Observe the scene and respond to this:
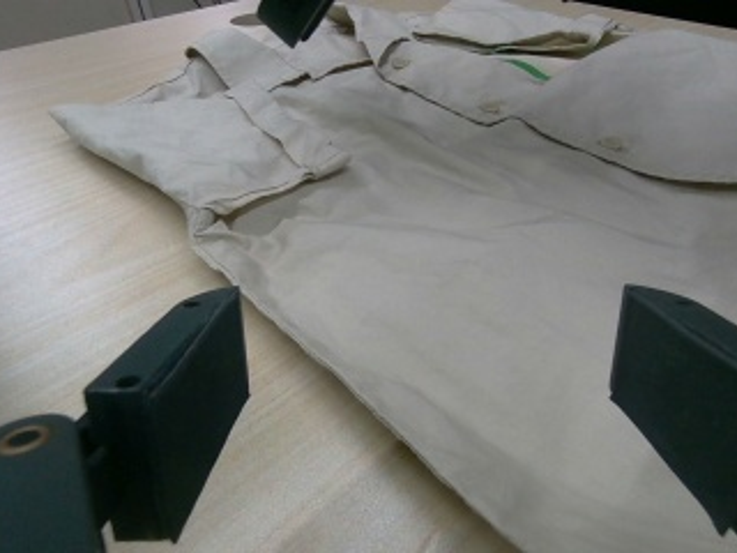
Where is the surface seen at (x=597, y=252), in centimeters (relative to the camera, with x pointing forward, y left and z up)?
(19.6, -9.2, 1.0)

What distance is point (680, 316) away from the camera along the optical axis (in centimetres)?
8.1

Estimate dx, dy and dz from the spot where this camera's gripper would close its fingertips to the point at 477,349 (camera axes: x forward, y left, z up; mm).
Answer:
(48, -21, -16)

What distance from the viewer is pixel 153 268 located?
200 mm

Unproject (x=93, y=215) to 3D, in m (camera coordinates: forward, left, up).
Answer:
(0.231, 0.125, 0.028)

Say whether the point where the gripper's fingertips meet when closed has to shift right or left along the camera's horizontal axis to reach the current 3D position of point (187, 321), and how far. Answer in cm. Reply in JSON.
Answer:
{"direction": "left", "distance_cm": 4.4}

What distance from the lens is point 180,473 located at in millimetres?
73

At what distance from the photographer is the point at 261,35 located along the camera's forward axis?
43.9 centimetres

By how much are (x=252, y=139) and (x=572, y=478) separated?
0.732 ft

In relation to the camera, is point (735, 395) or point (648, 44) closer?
point (735, 395)

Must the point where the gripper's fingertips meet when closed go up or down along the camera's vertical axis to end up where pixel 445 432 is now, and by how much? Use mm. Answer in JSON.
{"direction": "down", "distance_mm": 36}

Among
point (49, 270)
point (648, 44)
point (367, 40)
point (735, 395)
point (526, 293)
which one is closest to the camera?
point (735, 395)

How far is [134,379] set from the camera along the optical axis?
0.07 metres

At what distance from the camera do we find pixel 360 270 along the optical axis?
0.634 feet

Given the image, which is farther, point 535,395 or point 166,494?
point 535,395

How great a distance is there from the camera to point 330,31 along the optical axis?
41.2cm

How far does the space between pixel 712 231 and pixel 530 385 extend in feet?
0.40

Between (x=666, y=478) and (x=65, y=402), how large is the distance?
0.17 metres

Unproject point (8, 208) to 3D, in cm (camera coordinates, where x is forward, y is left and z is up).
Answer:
(23.9, 16.8, 3.2)

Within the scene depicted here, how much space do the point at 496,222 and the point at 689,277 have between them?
0.251 feet

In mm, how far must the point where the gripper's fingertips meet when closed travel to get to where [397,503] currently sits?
52

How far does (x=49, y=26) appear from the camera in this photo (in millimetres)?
1397

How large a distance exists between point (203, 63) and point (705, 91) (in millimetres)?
312

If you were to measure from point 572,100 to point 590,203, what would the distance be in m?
0.11

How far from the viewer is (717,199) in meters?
0.22

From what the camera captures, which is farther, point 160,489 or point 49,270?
point 49,270

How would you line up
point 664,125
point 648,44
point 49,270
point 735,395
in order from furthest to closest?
1. point 648,44
2. point 664,125
3. point 49,270
4. point 735,395
